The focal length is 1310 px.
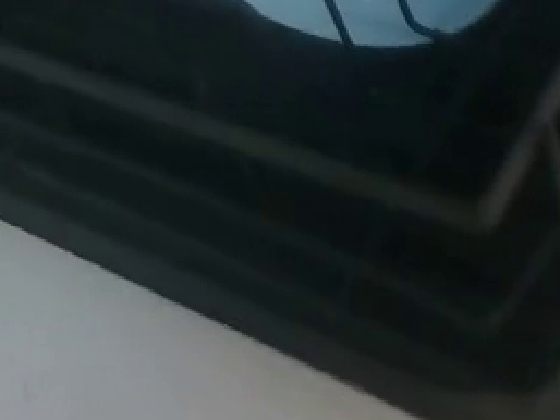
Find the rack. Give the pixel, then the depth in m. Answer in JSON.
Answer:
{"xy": [184, 214], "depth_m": 0.444}

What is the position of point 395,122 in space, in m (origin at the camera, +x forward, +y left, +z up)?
(0.452, -0.039, 0.030)

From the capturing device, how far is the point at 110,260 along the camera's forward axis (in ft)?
1.55

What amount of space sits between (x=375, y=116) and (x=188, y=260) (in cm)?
8.2

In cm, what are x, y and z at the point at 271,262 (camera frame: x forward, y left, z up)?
(42.2, 0.3, -1.7)

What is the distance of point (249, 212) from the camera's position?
43.6 cm

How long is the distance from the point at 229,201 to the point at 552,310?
0.12 metres

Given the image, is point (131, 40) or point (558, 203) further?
point (131, 40)

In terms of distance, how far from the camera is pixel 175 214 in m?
0.44

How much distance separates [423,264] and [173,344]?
10.0 centimetres

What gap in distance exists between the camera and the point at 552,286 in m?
0.39

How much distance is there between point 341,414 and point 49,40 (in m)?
0.20

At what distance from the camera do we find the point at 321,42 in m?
0.48

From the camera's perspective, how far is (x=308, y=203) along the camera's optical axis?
0.43 metres

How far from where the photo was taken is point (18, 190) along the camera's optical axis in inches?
19.06

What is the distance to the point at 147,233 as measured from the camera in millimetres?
448

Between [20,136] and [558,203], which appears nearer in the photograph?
[558,203]
